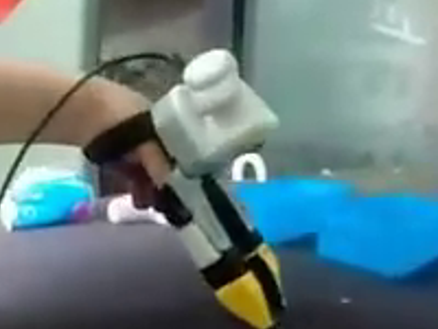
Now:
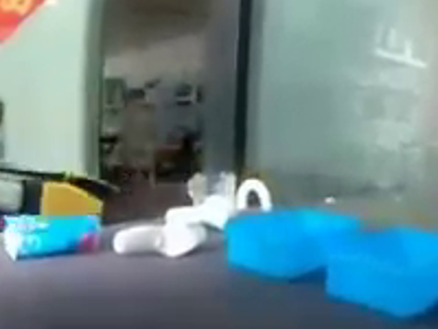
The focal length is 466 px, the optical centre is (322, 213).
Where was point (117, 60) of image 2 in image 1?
[114, 40]
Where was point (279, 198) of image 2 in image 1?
[274, 170]
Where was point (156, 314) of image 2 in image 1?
[149, 280]
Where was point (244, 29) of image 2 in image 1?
[240, 4]
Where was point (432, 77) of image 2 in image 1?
[431, 53]
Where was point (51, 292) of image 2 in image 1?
[46, 261]
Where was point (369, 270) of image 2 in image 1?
[361, 235]
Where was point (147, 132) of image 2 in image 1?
hidden
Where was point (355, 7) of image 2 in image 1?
out of view
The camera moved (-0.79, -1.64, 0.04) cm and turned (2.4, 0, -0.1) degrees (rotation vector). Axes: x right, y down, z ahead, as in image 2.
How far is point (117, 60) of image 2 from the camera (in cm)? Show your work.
In image 1: (114, 40)
Lens distortion: too large to triangulate
Depth by eye ≈ 160.6 cm
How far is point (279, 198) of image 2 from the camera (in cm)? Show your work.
In image 1: (274, 170)
Lens distortion: small
Without the rotation = (274, 170) rotated by (-2.4, 0, 0.1) degrees = (274, 190)
Shift in y = 190 - 198 = -8 px, too small to triangulate
Depth by eye ≈ 105.7 cm
